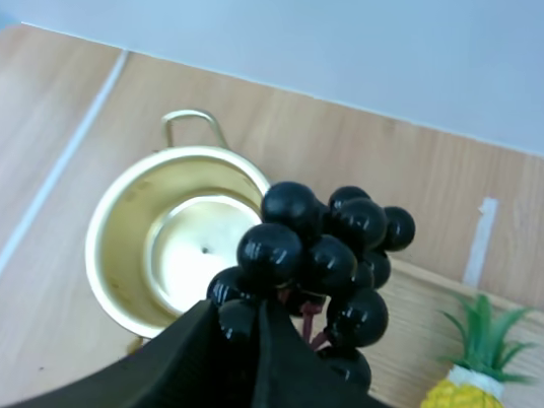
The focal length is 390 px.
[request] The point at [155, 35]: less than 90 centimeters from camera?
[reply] Yes.
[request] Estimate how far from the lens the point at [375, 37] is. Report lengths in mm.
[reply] 316 millimeters.
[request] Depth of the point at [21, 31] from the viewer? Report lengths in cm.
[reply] 55.2 centimeters.
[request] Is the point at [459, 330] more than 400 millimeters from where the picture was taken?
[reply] No.
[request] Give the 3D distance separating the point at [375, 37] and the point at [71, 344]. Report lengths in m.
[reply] 0.391 meters.
